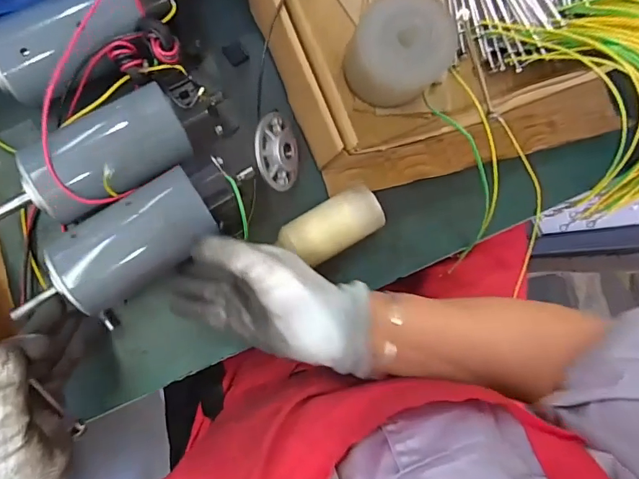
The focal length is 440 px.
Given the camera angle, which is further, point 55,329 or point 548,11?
point 548,11

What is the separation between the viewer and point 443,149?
1.527 feet

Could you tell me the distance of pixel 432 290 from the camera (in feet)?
1.799

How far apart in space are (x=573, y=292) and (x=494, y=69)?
88.1 cm

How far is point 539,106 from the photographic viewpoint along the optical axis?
494mm

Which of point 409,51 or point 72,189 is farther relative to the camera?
point 409,51

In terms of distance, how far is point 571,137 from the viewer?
0.498 m

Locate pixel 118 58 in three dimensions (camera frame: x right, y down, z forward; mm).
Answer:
(-170, -153, 350)

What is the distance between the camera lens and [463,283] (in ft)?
1.851

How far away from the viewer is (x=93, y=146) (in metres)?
0.343

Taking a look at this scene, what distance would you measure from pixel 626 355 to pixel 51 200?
1.357 ft

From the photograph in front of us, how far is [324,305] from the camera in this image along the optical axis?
30.1 cm

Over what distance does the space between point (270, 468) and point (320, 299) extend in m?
0.106

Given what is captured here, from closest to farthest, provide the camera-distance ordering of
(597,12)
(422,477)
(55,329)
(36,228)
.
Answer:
1. (422,477)
2. (55,329)
3. (36,228)
4. (597,12)

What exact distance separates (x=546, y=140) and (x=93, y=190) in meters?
0.451

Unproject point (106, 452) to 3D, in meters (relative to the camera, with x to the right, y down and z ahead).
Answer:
(-0.521, 0.518, 1.037)

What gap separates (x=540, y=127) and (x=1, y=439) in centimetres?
54.9

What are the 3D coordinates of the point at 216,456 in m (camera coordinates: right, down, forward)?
(-0.070, 0.145, 0.293)

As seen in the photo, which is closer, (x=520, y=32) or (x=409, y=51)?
(x=409, y=51)

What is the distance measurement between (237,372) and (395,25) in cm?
38.0

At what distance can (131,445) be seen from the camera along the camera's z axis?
42.13 inches

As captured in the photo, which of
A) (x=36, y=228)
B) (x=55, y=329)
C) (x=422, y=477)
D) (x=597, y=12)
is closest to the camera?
(x=422, y=477)

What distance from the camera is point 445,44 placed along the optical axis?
1.280 ft
